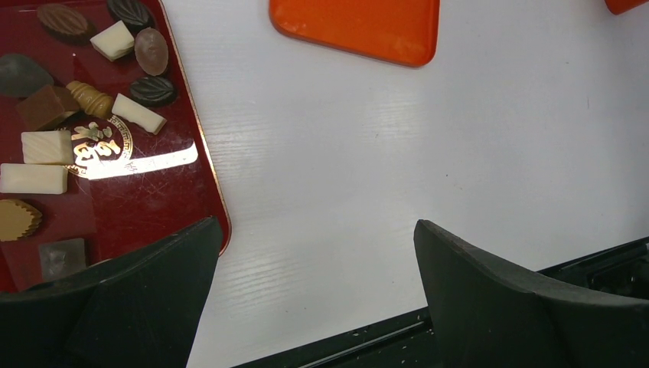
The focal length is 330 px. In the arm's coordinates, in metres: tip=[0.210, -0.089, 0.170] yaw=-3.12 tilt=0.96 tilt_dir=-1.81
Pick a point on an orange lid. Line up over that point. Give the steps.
Orange lid: pixel (384, 30)
Going straight down, the gripper lands at: (264, 210)
Error right in the image ≈ 0.125 m
Error up in the image ≈ 0.189 m
Image right, in the arm's axes = (cos(yaw), sin(yaw)) = (cos(-3.12), sin(-3.12)) = (-1.000, -0.022)
Image up, in the arm's axes = (-sin(yaw), cos(yaw)) = (0.022, -1.000)
Move = error right × image right + error up × image up = 0.125 × (-1.000, -0.022) + 0.189 × (0.022, -1.000) = (-0.121, -0.192) m
New position = tip + move = (0.210, -0.089) + (-0.121, -0.192) = (0.089, -0.281) m
Length of the move = √((-0.121)² + (-0.192)²) = 0.227 m
Already lined up (within 0.02 m)? 0.227 ≥ 0.02, so no
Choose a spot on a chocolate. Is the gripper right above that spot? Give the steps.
Chocolate: pixel (25, 77)
Going straight down, the gripper lands at: (264, 210)
Error right in the image ≈ -0.173 m
Error up in the image ≈ 0.097 m
Image right, in the arm's axes = (cos(yaw), sin(yaw)) = (cos(-3.12), sin(-3.12)) = (-1.000, -0.022)
Image up, in the arm's axes = (-sin(yaw), cos(yaw)) = (0.022, -1.000)
Move = error right × image right + error up × image up = -0.173 × (-1.000, -0.022) + 0.097 × (0.022, -1.000) = (0.175, -0.093) m
New position = tip + move = (0.210, -0.089) + (0.175, -0.093) = (0.385, -0.182) m
Length of the move = √(0.175² + (-0.093)²) = 0.198 m
Lined up (within 0.02 m)? 0.198 ≥ 0.02, so no
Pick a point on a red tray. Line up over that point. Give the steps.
Red tray: pixel (142, 195)
Going straight down, the gripper lands at: (264, 210)
Error right in the image ≈ -0.102 m
Error up in the image ≈ 0.013 m
Image right, in the arm's axes = (cos(yaw), sin(yaw)) = (cos(-3.12), sin(-3.12)) = (-1.000, -0.022)
Image up, in the arm's axes = (-sin(yaw), cos(yaw)) = (0.022, -1.000)
Move = error right × image right + error up × image up = -0.102 × (-1.000, -0.022) + 0.013 × (0.022, -1.000) = (0.102, -0.011) m
New position = tip + move = (0.210, -0.089) + (0.102, -0.011) = (0.312, -0.100) m
Length of the move = √(0.102² + (-0.011)²) = 0.103 m
Already lined up (within 0.02 m)? 0.103 ≥ 0.02, so no
